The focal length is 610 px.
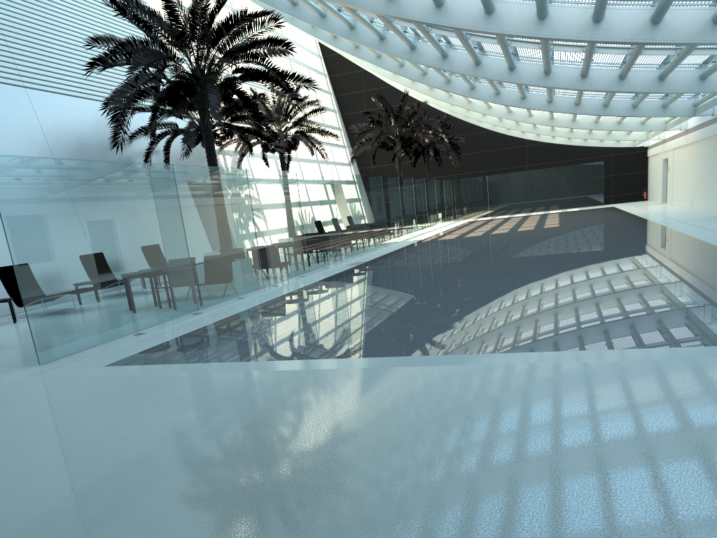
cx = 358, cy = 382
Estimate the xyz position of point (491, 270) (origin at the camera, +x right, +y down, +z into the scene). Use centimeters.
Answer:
(284, -241, 1305)

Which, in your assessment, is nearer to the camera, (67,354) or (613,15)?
(67,354)

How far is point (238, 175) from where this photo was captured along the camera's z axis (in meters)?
13.2

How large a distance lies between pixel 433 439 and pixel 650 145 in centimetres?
3958

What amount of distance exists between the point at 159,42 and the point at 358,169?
32.0m

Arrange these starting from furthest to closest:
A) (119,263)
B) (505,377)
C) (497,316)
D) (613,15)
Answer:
(613,15)
(119,263)
(497,316)
(505,377)

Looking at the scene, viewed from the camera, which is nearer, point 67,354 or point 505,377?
point 505,377

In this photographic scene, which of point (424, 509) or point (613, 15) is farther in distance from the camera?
point (613, 15)

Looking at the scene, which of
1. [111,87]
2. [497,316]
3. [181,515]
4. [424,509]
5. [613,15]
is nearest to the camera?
[424,509]

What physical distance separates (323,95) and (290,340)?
1447 inches

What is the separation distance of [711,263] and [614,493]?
915 centimetres

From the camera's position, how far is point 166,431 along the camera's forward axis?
485 centimetres

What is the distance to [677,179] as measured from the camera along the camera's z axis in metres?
28.9

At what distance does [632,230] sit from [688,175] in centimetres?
1066

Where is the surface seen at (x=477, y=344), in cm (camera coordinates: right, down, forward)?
(131, -42, 670)

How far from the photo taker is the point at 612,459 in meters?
3.48

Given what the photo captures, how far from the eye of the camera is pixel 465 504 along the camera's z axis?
3.16 meters

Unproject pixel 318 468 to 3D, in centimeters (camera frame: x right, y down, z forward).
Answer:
(-25, 53, 381)

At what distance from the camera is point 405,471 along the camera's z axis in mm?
3623

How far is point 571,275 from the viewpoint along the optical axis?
10.9m

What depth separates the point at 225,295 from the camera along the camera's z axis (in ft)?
41.2

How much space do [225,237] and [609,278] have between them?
7.46m

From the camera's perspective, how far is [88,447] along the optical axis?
467 cm
